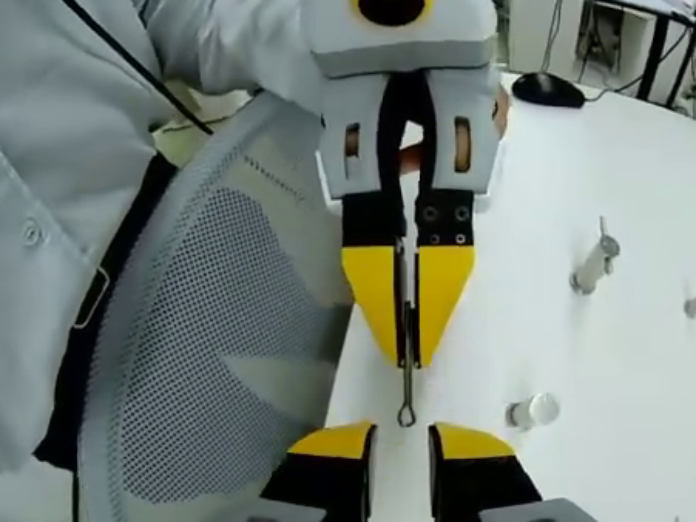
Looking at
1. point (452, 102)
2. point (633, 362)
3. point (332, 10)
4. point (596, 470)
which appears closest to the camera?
point (332, 10)

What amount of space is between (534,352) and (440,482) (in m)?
0.20

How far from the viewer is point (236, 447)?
226 mm

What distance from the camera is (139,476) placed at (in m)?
0.15

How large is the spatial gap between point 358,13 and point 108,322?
22.1 centimetres

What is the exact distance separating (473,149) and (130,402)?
25.2 centimetres

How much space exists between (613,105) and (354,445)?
1.826 feet

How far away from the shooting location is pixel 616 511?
12.8 cm

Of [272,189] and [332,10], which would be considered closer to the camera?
[332,10]

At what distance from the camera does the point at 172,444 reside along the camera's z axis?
0.611ft

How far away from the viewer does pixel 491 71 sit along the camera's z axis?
11.6 centimetres

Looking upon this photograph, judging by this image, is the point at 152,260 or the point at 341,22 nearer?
the point at 341,22

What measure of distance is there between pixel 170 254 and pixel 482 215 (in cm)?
27.7

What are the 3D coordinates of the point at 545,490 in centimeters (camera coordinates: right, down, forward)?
(14.2, 17.0, 16.4)

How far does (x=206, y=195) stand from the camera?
0.758 ft

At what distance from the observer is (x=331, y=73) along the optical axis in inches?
5.24

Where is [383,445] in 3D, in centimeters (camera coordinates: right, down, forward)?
(2.4, 14.1, 22.1)

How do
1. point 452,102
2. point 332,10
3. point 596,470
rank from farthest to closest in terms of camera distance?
point 596,470 → point 452,102 → point 332,10

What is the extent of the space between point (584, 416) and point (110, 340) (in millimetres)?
349

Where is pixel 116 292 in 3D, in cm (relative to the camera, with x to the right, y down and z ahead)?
(-15.8, 1.8, 18.0)

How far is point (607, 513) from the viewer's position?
131mm

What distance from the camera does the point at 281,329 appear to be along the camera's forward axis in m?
0.29

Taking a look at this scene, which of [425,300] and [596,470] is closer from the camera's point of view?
[425,300]
